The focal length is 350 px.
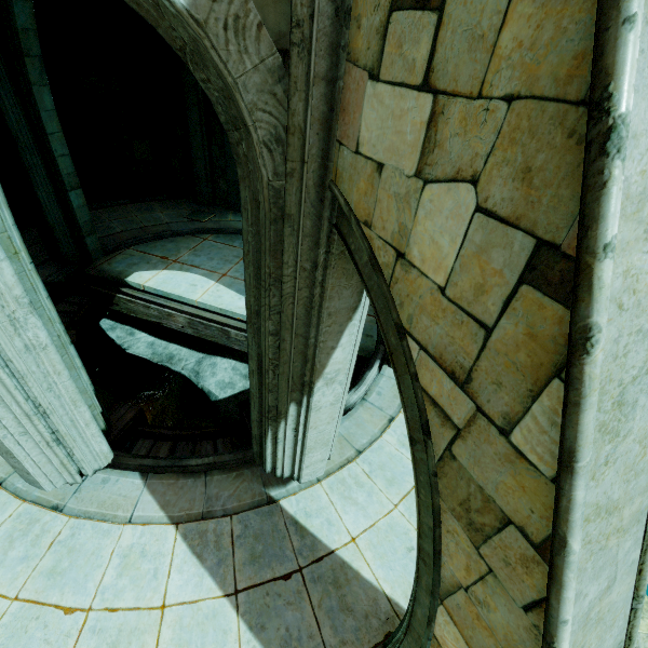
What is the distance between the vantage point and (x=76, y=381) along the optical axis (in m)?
4.69

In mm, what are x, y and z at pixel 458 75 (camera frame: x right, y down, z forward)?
(553, -1028, 1454)

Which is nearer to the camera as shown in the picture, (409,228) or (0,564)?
(409,228)

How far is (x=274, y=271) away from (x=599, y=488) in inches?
102

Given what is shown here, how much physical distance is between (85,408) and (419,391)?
4.47 m

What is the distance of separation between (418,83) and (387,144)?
1.06 ft

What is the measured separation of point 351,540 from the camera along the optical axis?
190 inches

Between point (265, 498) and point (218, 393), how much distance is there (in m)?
4.59

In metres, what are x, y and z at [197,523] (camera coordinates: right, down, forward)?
(-1.79, 2.80, 4.77)

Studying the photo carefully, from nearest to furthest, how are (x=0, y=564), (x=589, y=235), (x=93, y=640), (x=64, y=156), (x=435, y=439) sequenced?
(x=589, y=235) → (x=435, y=439) → (x=93, y=640) → (x=0, y=564) → (x=64, y=156)

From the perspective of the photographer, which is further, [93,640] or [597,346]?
[93,640]

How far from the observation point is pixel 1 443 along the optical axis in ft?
13.3

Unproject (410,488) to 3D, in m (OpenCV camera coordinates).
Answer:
(1.38, 2.64, 5.52)

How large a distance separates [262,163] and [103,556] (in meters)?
5.14

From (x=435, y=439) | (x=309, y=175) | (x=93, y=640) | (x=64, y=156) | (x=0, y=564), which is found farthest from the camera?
(x=64, y=156)

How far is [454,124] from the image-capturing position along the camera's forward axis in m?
1.52

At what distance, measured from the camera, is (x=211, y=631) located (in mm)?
3927

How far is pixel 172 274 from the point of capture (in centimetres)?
949

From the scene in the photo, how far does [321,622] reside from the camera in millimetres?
4109

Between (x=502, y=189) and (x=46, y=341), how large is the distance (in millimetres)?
4438

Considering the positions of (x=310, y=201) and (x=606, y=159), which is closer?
(x=606, y=159)

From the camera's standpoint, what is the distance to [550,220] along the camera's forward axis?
1.26 meters

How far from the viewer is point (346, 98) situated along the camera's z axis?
85.0 inches
